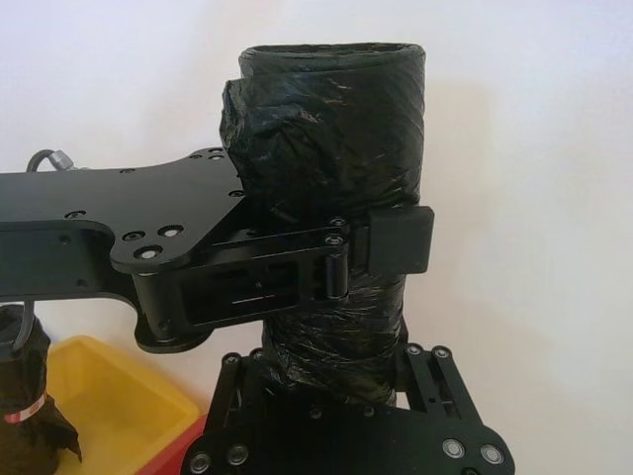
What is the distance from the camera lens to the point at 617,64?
0.169 meters

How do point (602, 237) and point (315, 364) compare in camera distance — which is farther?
point (602, 237)

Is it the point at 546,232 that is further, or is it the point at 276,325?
the point at 546,232

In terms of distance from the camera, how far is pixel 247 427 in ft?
0.346

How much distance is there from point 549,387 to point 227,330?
0.785 feet

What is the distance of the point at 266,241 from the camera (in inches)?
4.14

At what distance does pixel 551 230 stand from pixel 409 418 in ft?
0.469

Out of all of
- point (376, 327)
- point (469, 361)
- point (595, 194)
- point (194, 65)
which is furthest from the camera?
point (194, 65)

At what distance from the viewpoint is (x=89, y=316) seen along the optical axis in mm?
441

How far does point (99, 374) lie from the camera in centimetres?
40.1

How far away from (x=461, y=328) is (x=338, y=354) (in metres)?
0.131

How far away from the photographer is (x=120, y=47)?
31.9 centimetres

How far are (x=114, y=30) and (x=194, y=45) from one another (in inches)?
3.60

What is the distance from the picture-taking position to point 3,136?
17.26 inches

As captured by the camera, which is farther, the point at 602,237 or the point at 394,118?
the point at 602,237

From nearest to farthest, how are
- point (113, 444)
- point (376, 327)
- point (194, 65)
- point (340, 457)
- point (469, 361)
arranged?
point (340, 457) → point (376, 327) → point (469, 361) → point (194, 65) → point (113, 444)

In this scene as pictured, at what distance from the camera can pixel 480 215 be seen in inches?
8.43

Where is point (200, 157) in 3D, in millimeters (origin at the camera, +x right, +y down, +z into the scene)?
(-43, -29, 142)

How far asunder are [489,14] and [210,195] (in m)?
0.167

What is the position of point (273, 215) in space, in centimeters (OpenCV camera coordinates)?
(-1.3, -0.6, 11.1)

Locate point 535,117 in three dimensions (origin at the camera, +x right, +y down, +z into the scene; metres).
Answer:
(0.107, -0.059, 0.190)

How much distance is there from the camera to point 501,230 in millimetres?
210

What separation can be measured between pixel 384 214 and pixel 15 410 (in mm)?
333
